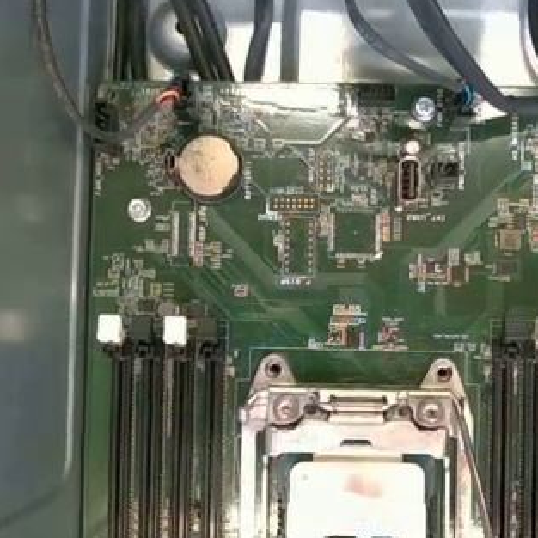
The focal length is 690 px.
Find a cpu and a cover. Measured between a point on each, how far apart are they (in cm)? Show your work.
Cpu: at (353, 511), depth ≈ 21.6 cm
Cover: at (353, 408), depth ≈ 21.9 cm
Difference across the image ≈ 3.2 cm
Depth difference = 21.9 − 21.6 = 0.3 cm
Straight-line distance = √(difference across the image² + depth difference²) = √(3.2² + 0.3²) = 3.2 cm
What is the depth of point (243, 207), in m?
0.228
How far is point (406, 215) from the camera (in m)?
0.227
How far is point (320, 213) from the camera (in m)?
0.228
